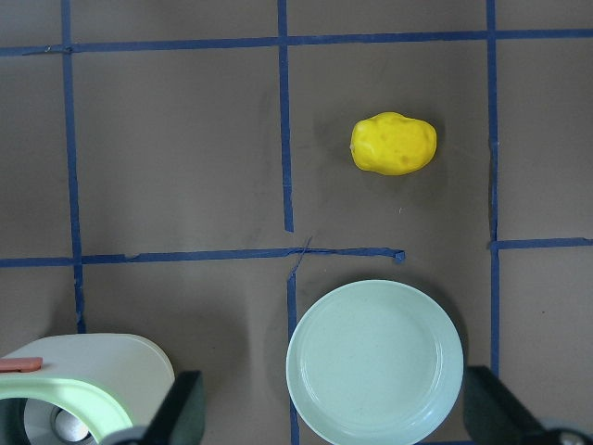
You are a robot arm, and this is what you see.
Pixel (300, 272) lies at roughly 49.6 centimetres from the camera.
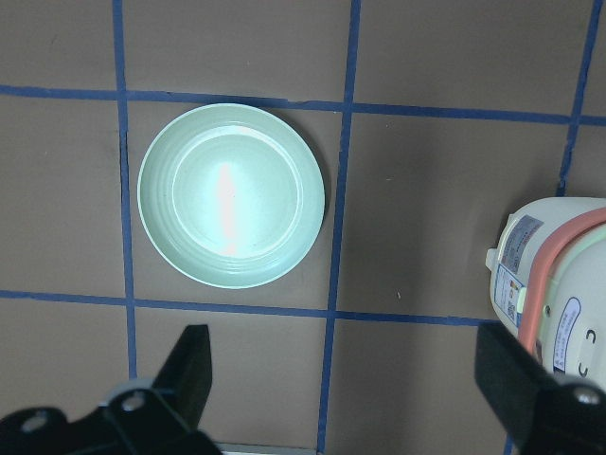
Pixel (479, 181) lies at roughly 48.0 centimetres from the camera.
